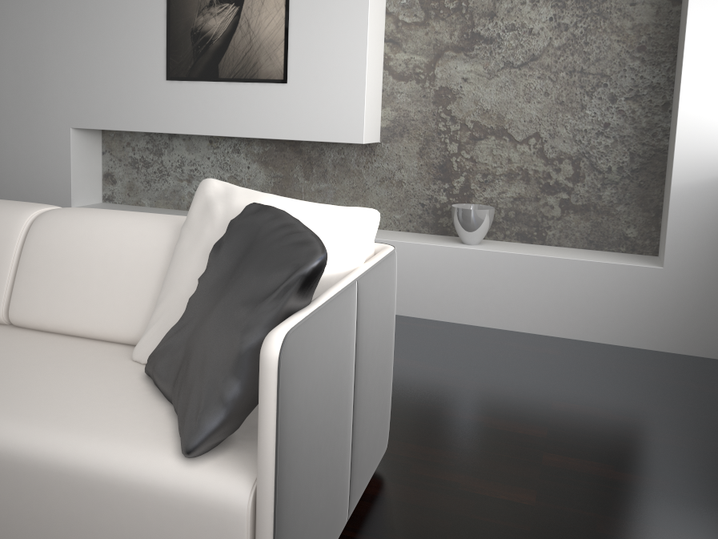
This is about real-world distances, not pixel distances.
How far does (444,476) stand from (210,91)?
8.27 feet

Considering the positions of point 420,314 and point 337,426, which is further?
point 420,314

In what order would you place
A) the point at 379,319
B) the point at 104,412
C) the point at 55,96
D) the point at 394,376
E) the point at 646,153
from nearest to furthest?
the point at 104,412 < the point at 379,319 < the point at 394,376 < the point at 646,153 < the point at 55,96

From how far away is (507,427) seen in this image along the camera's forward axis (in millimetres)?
2463

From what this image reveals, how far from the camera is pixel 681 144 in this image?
310 centimetres

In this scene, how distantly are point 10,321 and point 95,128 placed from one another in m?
2.24

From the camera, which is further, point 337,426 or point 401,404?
point 401,404

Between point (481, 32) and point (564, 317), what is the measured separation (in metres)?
1.48

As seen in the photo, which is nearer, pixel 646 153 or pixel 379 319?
pixel 379 319

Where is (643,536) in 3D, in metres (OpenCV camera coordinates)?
(0.72, 0.67, 1.88)

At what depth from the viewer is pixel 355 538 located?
1814 millimetres

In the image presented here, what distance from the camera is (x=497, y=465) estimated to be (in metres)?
2.20

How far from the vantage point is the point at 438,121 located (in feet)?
12.1

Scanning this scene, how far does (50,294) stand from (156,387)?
58 cm

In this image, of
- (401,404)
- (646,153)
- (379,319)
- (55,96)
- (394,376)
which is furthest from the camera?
(55,96)

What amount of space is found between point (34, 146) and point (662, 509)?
3.86 metres

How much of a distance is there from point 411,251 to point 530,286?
1.99ft

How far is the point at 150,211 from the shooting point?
13.8ft

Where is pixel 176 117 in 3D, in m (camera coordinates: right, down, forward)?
(-1.03, -0.85, 3.89)

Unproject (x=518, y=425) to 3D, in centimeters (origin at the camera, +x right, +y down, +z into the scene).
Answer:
(54, 53, 248)

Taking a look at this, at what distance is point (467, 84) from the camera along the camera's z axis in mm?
3609

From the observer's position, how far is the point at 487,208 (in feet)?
12.0

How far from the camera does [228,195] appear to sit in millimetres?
1889
